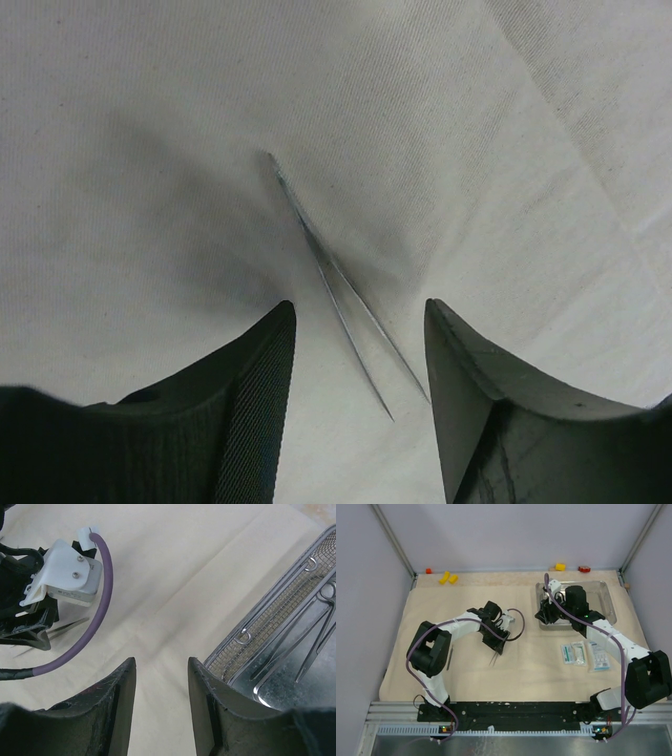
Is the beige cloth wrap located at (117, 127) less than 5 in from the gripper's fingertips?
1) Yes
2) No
1
